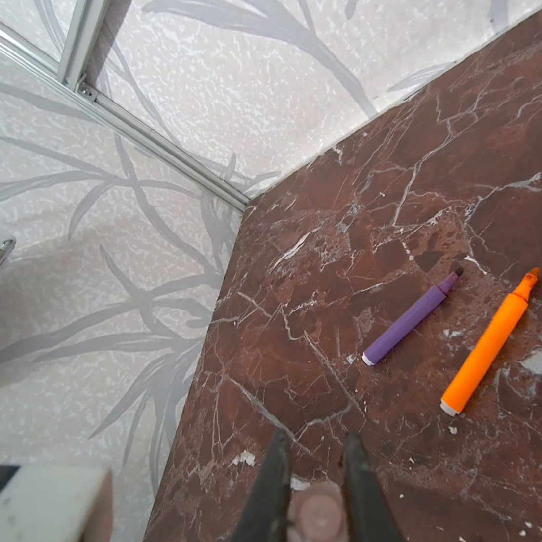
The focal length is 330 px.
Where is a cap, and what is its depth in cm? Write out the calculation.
Location: (318, 513)
Edge pixels: (287, 515), (346, 515)
Span in the image = 346 − 287 = 59 px
Physical span ≈ 1.1 cm
Depth = focal length × physical span / span in the image = 330 × 1.1 / 59 = 6.2 cm
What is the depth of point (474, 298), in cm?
28.7
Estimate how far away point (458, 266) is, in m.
0.311
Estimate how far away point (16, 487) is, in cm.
7.2
